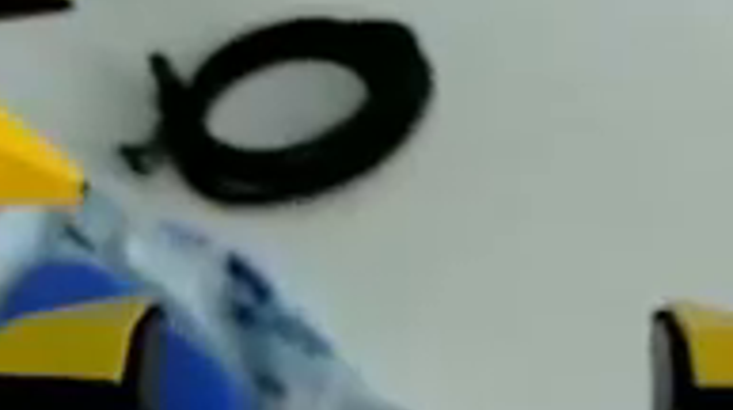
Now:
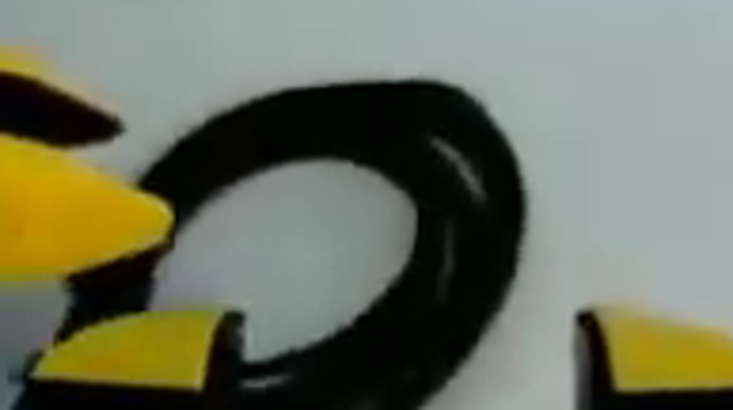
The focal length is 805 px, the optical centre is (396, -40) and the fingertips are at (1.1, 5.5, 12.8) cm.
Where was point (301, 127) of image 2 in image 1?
[300, 41]
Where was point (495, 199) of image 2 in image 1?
[411, 87]
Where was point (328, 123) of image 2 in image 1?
[309, 40]
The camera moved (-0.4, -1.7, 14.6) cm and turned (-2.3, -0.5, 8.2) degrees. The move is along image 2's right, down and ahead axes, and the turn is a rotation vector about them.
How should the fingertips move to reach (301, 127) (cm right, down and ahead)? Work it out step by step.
In image 1: (300, 41)
Lens distortion: small
Corrected for the turn = (300, 41) rotated by (2.3, 0.5, -8.2) degrees = (318, 21)
Disparity in y = 21 − 127 = -106 px
Pixels from centre = 21 − (-40) = 61 px
Depth = (focal length × move down − pixels from centre × move ahead) / disparity = (805 × (-1.7) − 61 × 14.6) / (-106) = (-1368.5 − 890.6) / (-106) = -2259.1 / (-106) = 21.3 cm
Right of the camera = (x − centre x) × depth / focal length = (301 − 396) × 21.3 / 805 = -2.5 cm
Down from the camera = (y − centre y) × depth / focal length = (127 − (-40)) × 21.3 / 805 = 4.4 cm
Offset = (right, down, depth) − fingertips = (-2.5, 4.4, 21.3) − (1.1, 5.5, 12.8) = (-3.6, -1.1, 8.5) cm
Between the fingers? no
